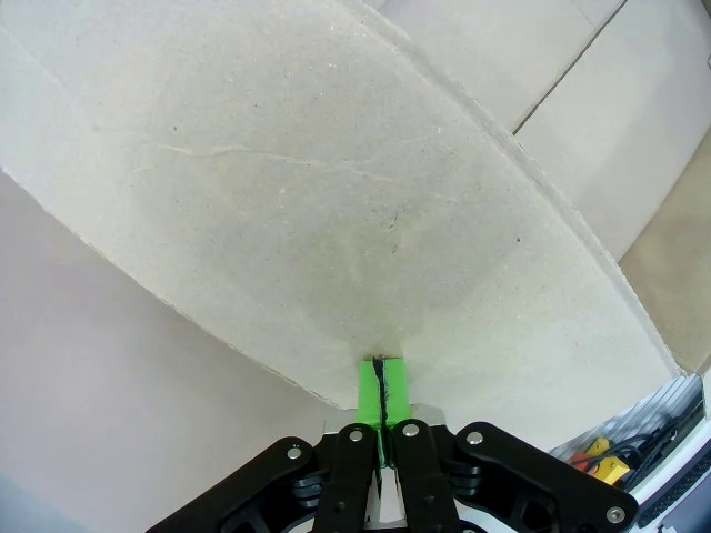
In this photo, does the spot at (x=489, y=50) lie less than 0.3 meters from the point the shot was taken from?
yes
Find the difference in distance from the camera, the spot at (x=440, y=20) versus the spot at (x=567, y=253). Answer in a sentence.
The spot at (x=440, y=20) is farther by 0.054 meters.
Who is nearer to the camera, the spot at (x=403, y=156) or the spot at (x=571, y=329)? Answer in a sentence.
The spot at (x=403, y=156) is nearer.
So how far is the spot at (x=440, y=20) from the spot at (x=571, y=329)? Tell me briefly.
approx 0.155 meters
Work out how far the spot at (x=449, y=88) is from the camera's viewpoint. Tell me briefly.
Approximately 0.093 meters.
